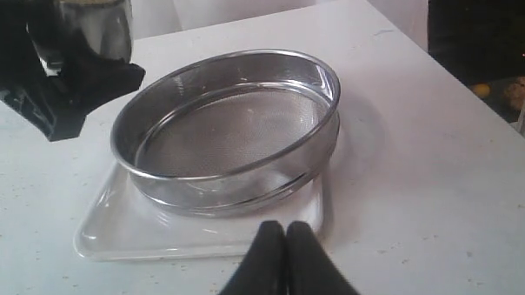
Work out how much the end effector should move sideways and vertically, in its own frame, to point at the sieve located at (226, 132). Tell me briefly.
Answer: Go 5.0 cm left and 7.3 cm down.
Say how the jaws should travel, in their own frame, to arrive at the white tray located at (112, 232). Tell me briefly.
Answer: You'd move 13.5 cm left, 12.1 cm down and 20.7 cm forward.
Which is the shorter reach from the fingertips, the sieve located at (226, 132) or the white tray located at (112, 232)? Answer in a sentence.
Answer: Of the sieve located at (226, 132) and the white tray located at (112, 232), the one closer to the gripper's fingertips is the white tray.
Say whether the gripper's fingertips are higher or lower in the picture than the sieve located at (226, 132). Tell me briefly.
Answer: In the picture, the gripper's fingertips appear lower than the sieve located at (226, 132).
